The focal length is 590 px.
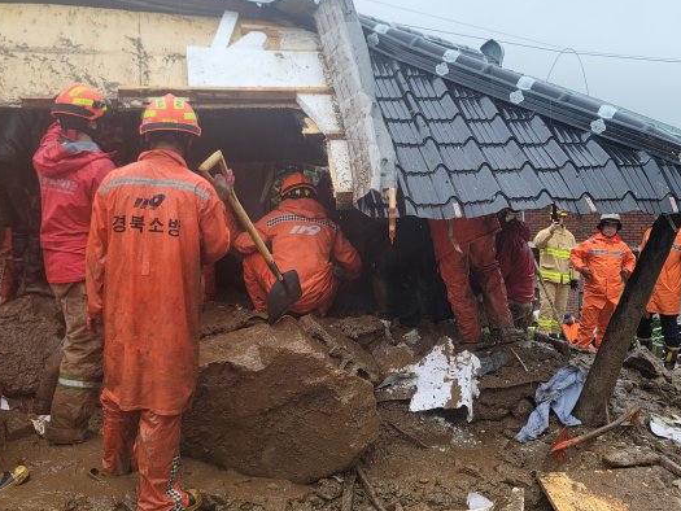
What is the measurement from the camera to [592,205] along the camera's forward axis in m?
4.14

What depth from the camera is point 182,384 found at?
3.44m

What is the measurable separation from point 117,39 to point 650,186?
4207mm

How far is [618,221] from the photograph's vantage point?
8.31 metres

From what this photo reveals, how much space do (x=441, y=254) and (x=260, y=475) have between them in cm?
235

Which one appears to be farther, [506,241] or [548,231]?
[548,231]

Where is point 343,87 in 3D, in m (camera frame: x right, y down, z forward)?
(0.02, -1.24, 4.38)

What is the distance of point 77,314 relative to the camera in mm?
4075

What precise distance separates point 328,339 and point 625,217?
1482 cm

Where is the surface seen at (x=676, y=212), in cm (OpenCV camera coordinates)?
(246, -32, 425)

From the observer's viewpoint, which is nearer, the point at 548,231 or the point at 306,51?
the point at 306,51

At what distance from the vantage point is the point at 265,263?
461 cm

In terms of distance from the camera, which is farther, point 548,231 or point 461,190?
point 548,231

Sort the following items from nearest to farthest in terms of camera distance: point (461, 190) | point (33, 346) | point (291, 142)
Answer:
point (461, 190) < point (33, 346) < point (291, 142)

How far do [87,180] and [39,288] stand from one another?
140 centimetres

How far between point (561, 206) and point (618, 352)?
1517 mm

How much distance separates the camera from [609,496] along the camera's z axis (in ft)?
13.4

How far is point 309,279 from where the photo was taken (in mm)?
4568

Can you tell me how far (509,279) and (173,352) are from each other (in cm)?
433

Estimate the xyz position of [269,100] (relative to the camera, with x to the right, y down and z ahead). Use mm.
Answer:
(-533, -1167, 4483)

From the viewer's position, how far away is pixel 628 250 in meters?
8.09

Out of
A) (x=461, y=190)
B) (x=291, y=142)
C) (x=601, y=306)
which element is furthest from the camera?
(x=601, y=306)

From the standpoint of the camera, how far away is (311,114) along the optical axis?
4382 millimetres
